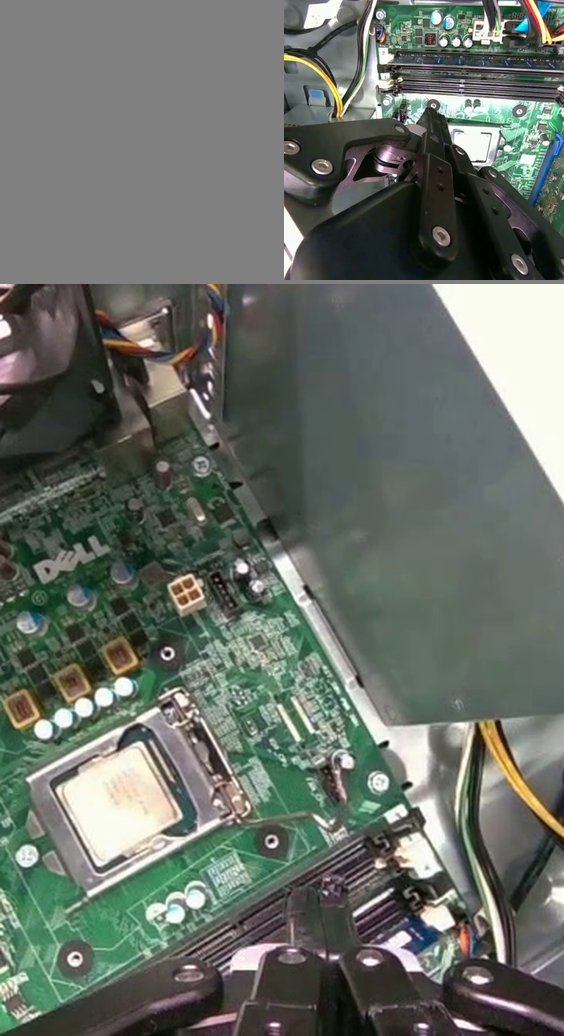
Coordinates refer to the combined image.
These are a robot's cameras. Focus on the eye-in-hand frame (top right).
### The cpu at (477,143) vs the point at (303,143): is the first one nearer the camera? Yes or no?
No

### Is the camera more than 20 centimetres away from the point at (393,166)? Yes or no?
No

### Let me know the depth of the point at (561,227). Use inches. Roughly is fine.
~7 inches

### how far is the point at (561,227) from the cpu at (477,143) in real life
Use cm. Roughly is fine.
~10 centimetres

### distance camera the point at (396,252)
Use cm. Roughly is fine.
~6 centimetres

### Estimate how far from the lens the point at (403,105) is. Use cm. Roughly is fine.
~21 centimetres

